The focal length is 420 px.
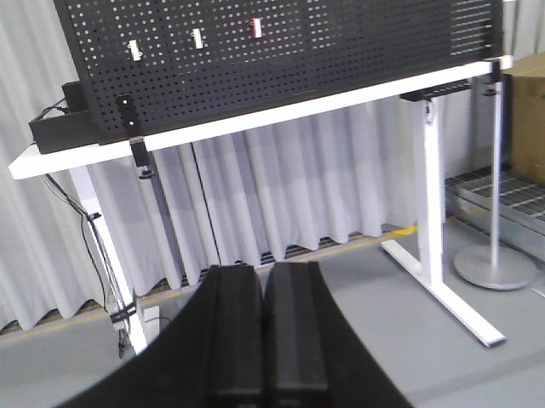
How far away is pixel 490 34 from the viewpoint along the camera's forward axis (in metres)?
1.030

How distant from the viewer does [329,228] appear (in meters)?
1.928

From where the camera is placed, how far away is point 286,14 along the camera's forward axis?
0.911m

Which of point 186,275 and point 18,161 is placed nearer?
point 18,161

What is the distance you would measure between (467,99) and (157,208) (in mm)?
1499

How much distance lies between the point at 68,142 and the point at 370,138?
1.237 metres

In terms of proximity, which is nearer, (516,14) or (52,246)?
(52,246)

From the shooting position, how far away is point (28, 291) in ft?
5.616

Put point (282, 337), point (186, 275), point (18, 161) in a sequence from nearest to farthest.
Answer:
point (282, 337) → point (18, 161) → point (186, 275)

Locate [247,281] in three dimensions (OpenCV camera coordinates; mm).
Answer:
(-4, 25, 107)

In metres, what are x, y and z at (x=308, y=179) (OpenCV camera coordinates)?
(0.198, -0.024, 1.813)

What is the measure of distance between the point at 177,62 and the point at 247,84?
0.513ft

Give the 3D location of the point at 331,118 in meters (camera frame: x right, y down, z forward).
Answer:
(0.283, -0.276, 1.732)

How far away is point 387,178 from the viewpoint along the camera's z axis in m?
1.901

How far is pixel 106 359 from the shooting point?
59.42 inches

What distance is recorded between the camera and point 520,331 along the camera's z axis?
51.66 inches

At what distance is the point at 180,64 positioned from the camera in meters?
0.889

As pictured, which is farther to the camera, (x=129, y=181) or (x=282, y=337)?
(x=129, y=181)

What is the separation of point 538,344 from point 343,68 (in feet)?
3.331

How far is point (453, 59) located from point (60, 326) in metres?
1.716

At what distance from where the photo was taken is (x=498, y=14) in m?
1.021

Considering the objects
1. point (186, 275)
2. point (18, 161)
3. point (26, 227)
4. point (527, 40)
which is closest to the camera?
point (18, 161)

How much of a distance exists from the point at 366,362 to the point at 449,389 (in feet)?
4.292
